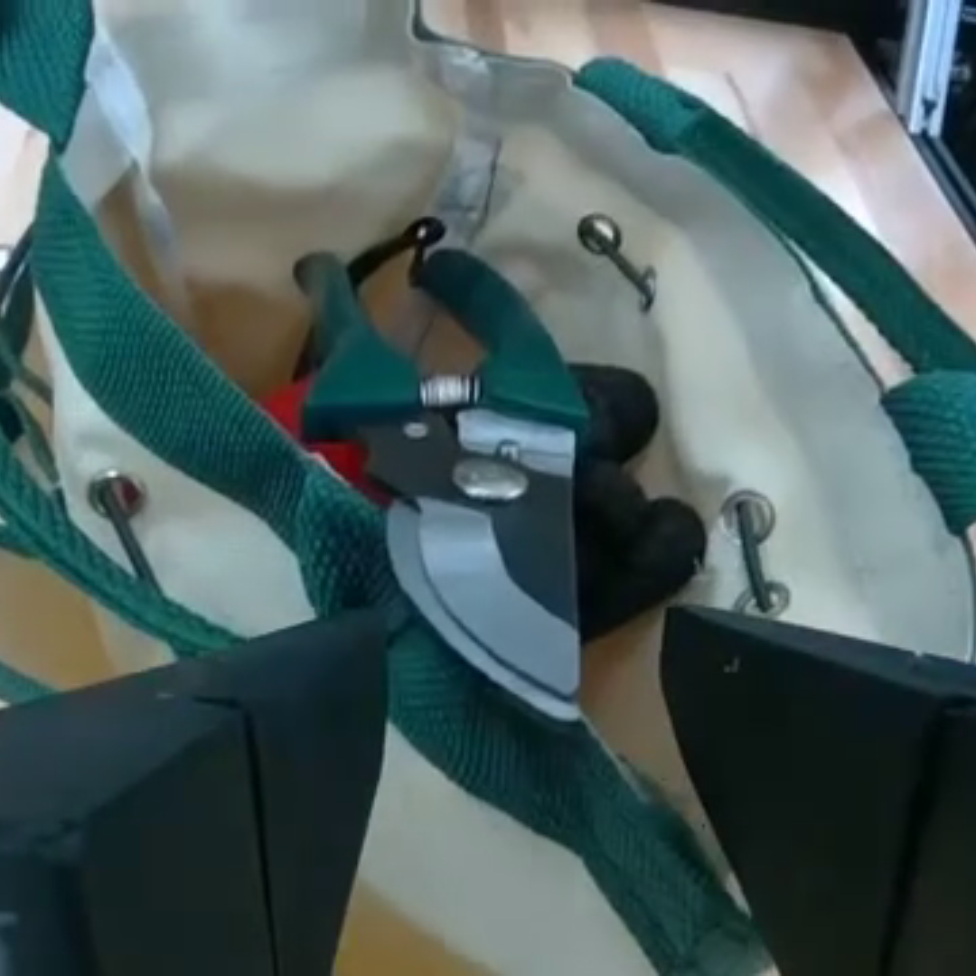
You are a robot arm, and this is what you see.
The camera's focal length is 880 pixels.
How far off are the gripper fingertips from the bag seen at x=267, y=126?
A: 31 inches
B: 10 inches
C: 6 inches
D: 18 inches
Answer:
C
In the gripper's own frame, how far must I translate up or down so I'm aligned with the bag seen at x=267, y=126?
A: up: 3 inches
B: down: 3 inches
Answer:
A
